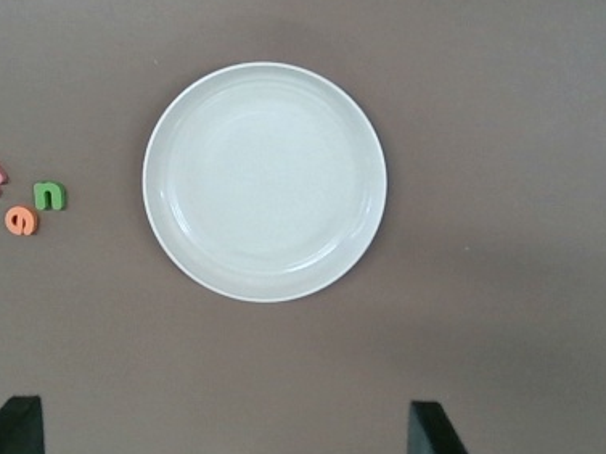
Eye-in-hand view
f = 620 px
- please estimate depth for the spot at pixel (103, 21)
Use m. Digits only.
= 0.493
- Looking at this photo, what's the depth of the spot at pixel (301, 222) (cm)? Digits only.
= 53.4
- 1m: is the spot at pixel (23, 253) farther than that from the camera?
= no
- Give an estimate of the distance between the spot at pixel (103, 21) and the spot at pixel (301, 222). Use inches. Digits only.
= 9.2
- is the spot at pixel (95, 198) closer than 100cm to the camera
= yes
